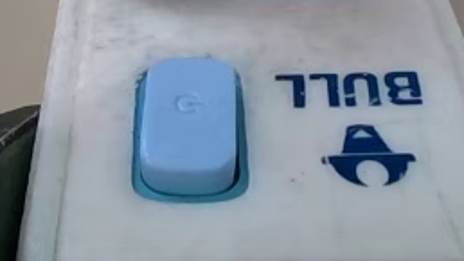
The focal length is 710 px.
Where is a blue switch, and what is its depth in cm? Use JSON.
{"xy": [186, 139], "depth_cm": 7.9}
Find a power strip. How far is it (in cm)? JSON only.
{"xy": [378, 236], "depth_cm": 7.5}
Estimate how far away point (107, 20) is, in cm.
9.6
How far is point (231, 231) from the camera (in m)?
0.075
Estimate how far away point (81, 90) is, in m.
0.088
